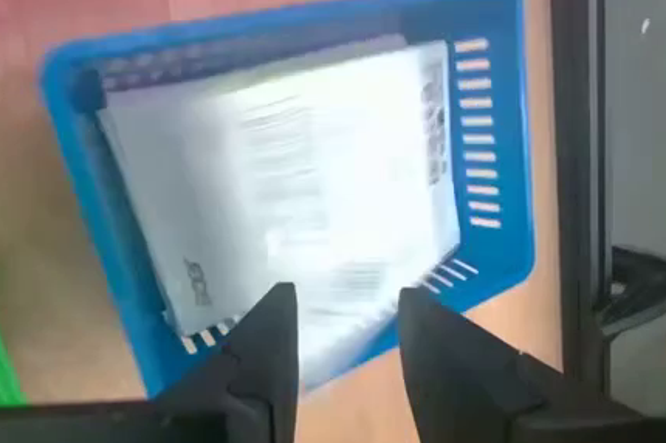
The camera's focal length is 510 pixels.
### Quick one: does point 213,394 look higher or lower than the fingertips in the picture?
lower

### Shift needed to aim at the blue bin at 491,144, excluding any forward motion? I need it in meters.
right: 0.061 m, then up: 0.020 m

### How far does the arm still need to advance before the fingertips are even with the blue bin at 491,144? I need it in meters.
roughly 0.103 m

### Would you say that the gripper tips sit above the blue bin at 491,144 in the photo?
no

